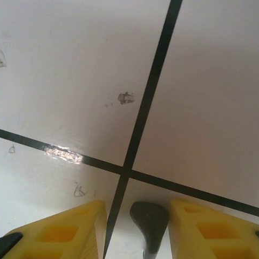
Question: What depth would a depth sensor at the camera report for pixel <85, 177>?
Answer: 3.7 inches

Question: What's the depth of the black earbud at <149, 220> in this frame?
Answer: 3.5 inches

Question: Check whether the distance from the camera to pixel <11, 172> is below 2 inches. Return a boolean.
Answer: false

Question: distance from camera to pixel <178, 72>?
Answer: 3.1 inches

